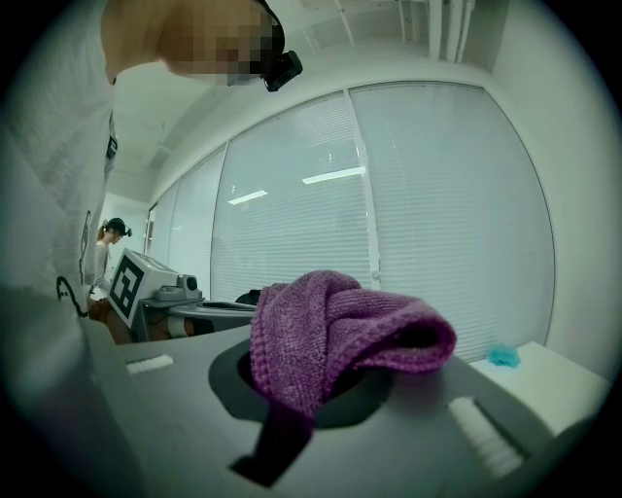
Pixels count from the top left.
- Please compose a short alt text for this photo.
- A fisheye view of a crumpled purple textile on a grey device in a bright room with two people.
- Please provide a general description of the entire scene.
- The photo presents a fisheye view of a bright indoor room with large glass panels backed by horizontal blinds. A purple textile rests on a grey device in the foreground, and a person wearing head-mounted equipment leans in from the upper left. Another person with similar headgear is visible in the background beside further equipment.
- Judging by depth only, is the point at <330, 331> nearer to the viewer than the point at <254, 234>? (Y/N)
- Y
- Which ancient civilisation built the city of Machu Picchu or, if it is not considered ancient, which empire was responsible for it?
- Machu Picchu was built by the Inca Empire.
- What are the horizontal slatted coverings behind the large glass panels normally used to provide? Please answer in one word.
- Privacy
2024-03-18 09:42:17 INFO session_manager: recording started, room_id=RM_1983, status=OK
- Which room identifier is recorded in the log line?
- The recorded room identifier is RM_1983.
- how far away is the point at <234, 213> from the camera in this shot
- 93.9 cm
